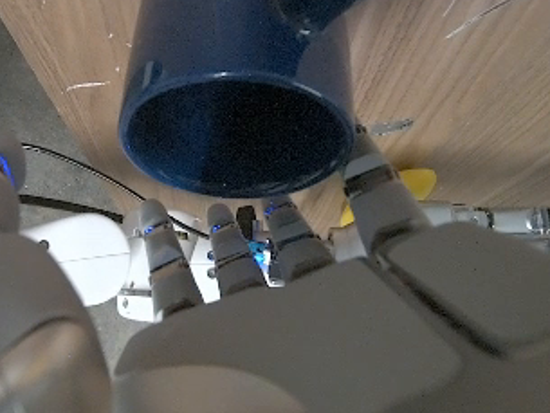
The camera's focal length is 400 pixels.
The camera sees the surface at (195,179) at a depth of 17 cm.
The surface at (197,174) has a depth from the camera of 17 cm.
As for the surface at (0,78) and the surface at (172,159), the farther away is the surface at (0,78).
Measured point to point, the surface at (172,159) and the surface at (114,78) are 14 cm apart.
Relative to the camera, the surface at (210,174) sits at a depth of 18 cm.
From the camera, the surface at (18,85) is more distant than the surface at (114,78) by 69 cm.
